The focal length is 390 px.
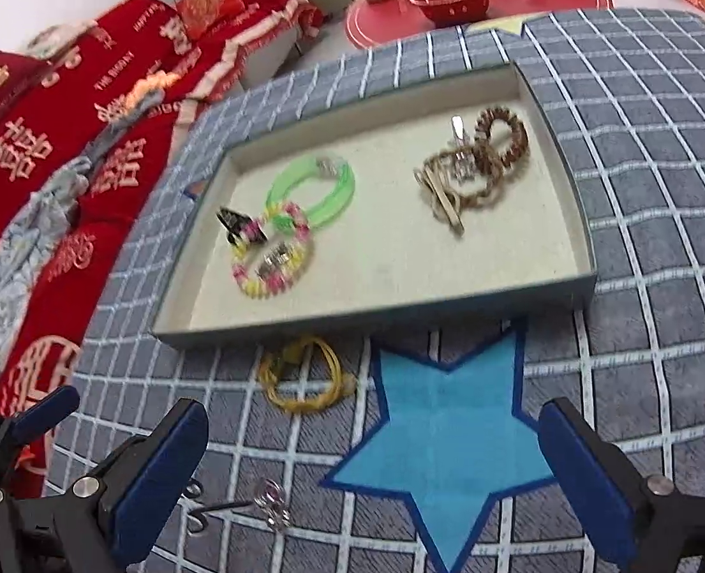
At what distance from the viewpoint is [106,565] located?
43mm

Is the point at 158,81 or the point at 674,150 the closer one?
the point at 674,150

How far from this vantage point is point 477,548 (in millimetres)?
142

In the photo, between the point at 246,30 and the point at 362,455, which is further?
the point at 246,30

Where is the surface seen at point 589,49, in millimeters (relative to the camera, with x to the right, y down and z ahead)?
(234, -241, 288)

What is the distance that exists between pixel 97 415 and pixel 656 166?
1.659ft

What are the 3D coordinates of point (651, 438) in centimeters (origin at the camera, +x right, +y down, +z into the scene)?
(13.6, 7.0, 13.1)

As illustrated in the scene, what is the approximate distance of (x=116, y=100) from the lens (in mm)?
1398

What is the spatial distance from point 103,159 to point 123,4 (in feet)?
4.250

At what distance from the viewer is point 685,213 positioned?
0.173 metres

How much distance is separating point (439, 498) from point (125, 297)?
37.6 cm

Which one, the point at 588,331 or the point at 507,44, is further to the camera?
the point at 507,44

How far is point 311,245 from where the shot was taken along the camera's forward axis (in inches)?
11.11

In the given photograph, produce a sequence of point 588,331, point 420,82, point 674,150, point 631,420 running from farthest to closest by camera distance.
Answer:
point 420,82
point 674,150
point 588,331
point 631,420

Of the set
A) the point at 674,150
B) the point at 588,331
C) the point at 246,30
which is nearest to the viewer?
the point at 588,331

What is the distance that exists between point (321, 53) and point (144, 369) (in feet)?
7.050

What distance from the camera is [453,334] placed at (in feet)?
0.672

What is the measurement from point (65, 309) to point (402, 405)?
89.3cm

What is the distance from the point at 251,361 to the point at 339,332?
0.076 m

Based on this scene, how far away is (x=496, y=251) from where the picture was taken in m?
0.217

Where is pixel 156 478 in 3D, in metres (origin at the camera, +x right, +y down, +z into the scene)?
(-0.045, 0.043, 0.073)

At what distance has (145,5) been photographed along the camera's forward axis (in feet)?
5.268

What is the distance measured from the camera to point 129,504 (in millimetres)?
61
